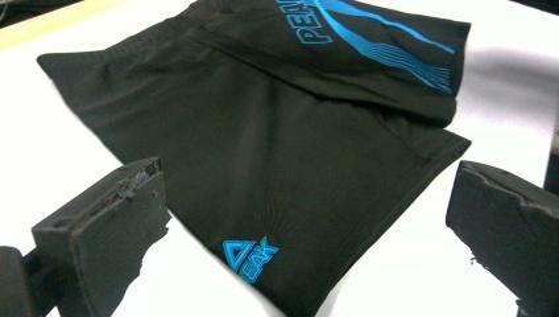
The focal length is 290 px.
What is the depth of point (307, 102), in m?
0.261
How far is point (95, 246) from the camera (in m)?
0.059
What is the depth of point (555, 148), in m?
0.267
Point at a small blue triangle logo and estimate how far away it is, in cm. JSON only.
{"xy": [237, 247], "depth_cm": 17.5}
